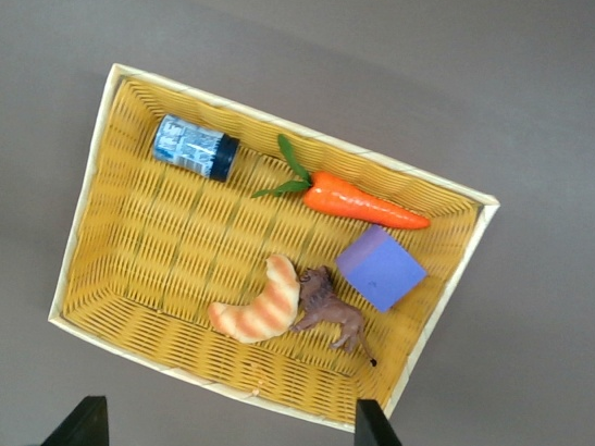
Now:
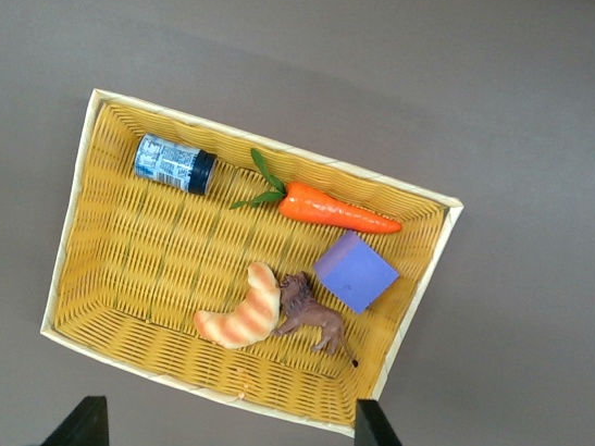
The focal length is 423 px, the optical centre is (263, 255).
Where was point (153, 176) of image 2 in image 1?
[173, 160]
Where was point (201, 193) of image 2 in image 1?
[222, 179]
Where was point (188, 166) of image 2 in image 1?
[211, 151]
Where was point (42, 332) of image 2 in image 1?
[51, 319]
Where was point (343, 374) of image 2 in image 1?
[360, 373]
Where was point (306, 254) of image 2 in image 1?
[328, 247]
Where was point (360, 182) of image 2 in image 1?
[392, 174]
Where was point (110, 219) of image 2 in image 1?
[124, 203]
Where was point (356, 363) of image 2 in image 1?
[374, 362]
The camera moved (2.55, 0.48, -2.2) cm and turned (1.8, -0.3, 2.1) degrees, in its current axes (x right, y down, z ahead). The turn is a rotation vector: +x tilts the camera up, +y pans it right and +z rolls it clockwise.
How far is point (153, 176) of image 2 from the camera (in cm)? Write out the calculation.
In image 1: (173, 160)
Lens distortion: small
Corrected for the turn = (173, 160) rotated by (-1.8, 0.3, -2.1) degrees = (173, 177)
Shift in x = 173 - 153 = 20 px
Pixels from centre = 173 - 263 = -90 px
Depth = (focal length * move right - pixels from centre * move ahead) / shift = (423 * 2.55 - (-90) * (-2.2)) / 20 = (1078.65 - 198) / 20 = 880.65 / 20 = 44.0 cm
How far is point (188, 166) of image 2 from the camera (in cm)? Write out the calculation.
In image 1: (211, 151)
Lens distortion: small
Corrected for the turn = (211, 151) rotated by (-1.8, 0.3, -2.1) degrees = (210, 167)
Shift in x = 210 - 188 = 22 px
Pixels from centre = 210 - 263 = -53 px
Depth = (focal length * move right - pixels from centre * move ahead) / shift = (423 * 2.55 - (-53) * (-2.2)) / 22 = (1078.65 - 116.6) / 22 = 962.05 / 22 = 43.7 cm
